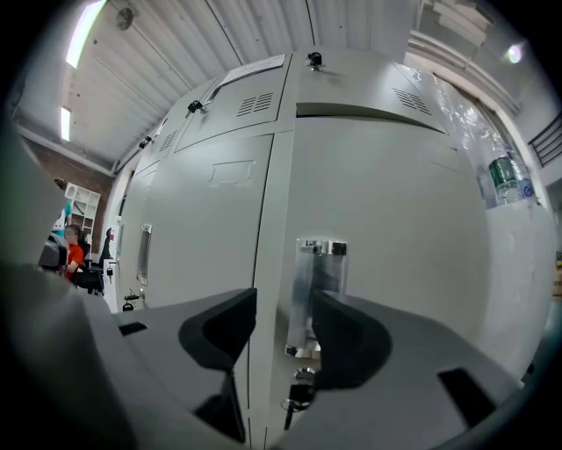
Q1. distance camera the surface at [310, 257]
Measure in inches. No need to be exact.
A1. Its depth is about 5 inches.

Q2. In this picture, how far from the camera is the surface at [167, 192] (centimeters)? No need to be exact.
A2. I'd estimate 20 centimeters.

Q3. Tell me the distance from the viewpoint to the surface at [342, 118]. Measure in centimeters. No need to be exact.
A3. Its depth is about 15 centimeters.

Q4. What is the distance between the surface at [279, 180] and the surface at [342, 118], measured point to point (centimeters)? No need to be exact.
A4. Close to 13 centimeters.

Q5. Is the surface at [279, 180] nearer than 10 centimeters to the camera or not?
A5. no

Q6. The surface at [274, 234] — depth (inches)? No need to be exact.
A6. That's 5 inches.

